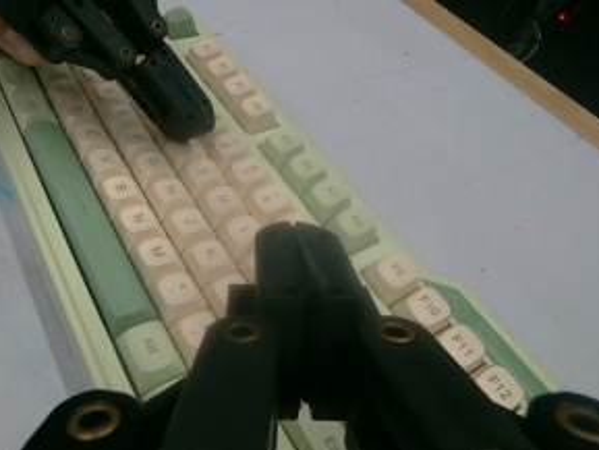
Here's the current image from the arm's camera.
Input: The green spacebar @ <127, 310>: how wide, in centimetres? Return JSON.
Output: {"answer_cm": 1.6}
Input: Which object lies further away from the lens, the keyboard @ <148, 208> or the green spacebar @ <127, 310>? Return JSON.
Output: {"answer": "keyboard"}
